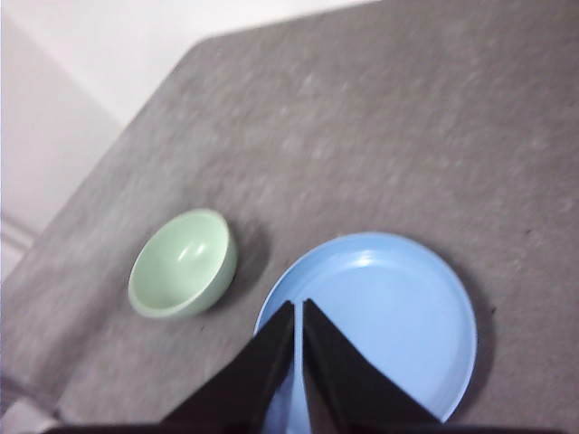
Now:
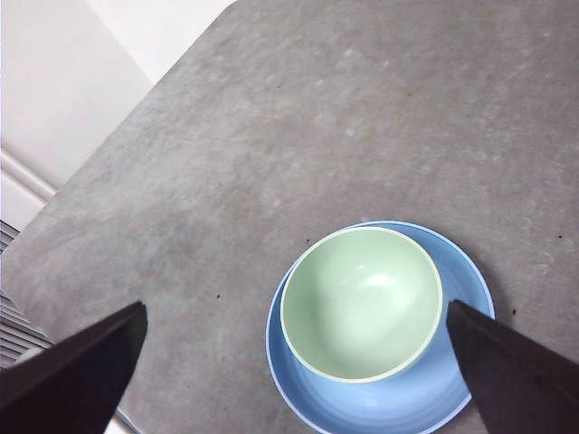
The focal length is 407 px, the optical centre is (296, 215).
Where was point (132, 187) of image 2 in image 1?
[108, 230]
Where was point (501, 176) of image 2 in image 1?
[465, 179]
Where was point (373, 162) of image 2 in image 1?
[342, 179]
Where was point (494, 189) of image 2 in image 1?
[459, 192]
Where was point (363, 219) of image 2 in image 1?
[338, 234]
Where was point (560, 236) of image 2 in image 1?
[528, 231]
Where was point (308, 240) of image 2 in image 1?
[287, 261]
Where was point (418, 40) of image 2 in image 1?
[373, 61]
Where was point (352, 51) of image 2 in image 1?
[311, 77]
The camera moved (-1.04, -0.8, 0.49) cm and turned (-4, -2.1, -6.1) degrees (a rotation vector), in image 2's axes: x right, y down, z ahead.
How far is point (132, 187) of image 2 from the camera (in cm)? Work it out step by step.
Same point in image 1: (108, 230)
Lens distortion: small
With the camera's turn undone = (108, 230) rotated by (4, 2.1, 6.1) degrees = (126, 183)
Disparity in x = 126 - 132 = -6 px, too small to triangulate
Depth: about 66.4 cm
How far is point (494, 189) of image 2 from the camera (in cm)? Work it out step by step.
Same point in image 1: (459, 192)
Lens distortion: small
With the camera's turn undone = (459, 192) rotated by (4, 2.1, 6.1) degrees = (481, 181)
Disparity in x = 481 - 494 = -13 px
Pixels from centre = 481 - 296 = 185 px
Depth = (focal length * move right - pixels from centre * move ahead) / disparity = (407 * (-1.04) - 185 * 0.49) / (-13) = (-423.28 - 90.65) / (-13) = -513.93 / (-13) = 39.5 cm
